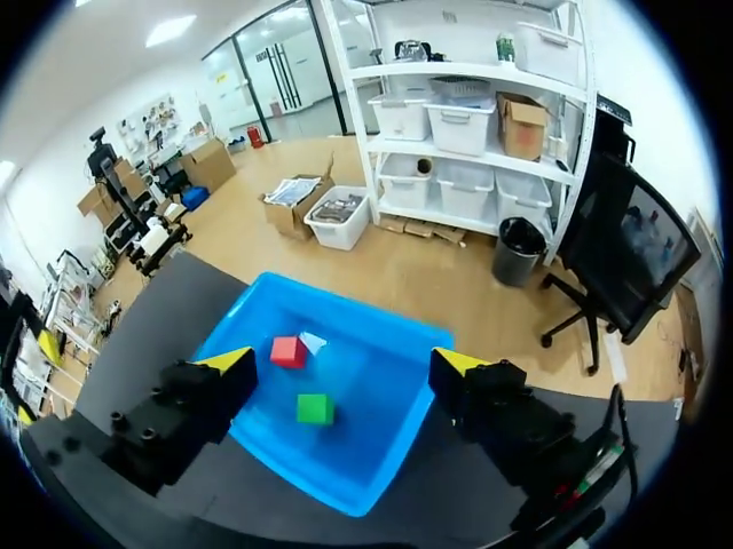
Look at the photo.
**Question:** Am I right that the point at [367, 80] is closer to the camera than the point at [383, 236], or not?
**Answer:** No.

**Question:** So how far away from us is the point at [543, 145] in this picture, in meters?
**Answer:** The point at [543, 145] sits about 0.77 meters away.

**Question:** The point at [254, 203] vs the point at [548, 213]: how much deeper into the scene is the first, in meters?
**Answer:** The gap is 1.03 meters.

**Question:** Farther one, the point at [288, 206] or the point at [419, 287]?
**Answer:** Probably the point at [288, 206].

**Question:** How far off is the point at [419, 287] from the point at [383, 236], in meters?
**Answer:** Around 0.44 meters.

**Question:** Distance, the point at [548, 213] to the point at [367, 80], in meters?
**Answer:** roughly 2.62 meters

